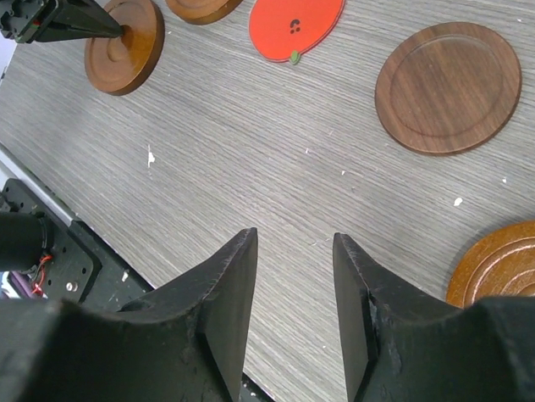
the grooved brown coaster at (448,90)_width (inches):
3.5
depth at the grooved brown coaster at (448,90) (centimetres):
23.7
